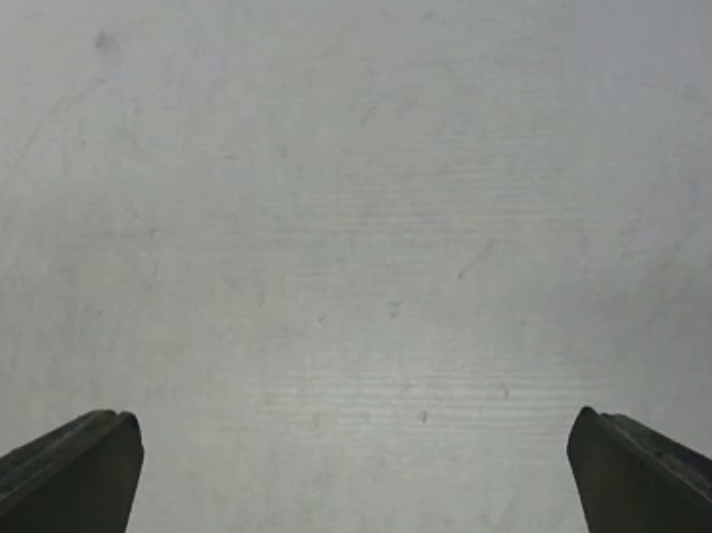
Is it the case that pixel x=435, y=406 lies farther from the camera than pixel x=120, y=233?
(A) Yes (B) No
B
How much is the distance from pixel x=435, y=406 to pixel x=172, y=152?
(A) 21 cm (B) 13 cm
A
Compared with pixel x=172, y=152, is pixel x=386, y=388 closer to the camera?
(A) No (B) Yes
B
